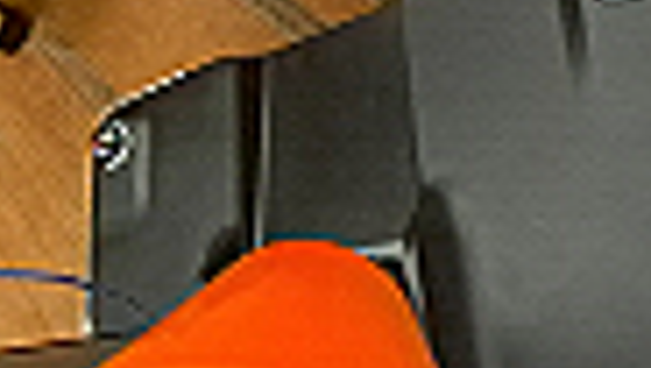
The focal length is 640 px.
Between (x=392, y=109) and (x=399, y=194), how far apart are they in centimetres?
7.9

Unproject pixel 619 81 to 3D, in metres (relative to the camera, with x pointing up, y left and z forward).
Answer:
(0.070, -0.200, 0.431)

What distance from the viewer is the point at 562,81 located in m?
0.451

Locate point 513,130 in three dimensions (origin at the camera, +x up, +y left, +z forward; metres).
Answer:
(0.039, -0.138, 0.465)

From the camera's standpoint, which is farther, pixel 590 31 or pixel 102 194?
pixel 102 194

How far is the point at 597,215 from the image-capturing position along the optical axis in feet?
1.409

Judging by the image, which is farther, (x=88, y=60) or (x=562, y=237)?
(x=88, y=60)

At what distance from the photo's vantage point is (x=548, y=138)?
45.2cm

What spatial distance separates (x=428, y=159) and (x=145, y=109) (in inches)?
14.09

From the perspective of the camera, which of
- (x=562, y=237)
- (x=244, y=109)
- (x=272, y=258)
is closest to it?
(x=272, y=258)

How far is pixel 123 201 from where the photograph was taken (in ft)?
2.326

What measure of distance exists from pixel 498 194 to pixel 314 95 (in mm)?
227

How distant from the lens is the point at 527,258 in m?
0.451

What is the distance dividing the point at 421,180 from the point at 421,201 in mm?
17

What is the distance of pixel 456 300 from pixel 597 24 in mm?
221

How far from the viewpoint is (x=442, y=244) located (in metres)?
0.484

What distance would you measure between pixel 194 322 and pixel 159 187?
574mm

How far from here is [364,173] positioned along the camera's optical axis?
0.556 metres

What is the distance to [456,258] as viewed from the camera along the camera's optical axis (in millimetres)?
476

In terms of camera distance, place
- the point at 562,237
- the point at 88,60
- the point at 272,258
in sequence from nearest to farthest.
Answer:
the point at 272,258
the point at 562,237
the point at 88,60

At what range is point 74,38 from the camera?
48.90 inches

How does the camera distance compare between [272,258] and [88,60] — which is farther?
[88,60]

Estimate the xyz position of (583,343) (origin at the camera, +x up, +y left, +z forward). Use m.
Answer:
(-0.106, -0.172, 0.423)
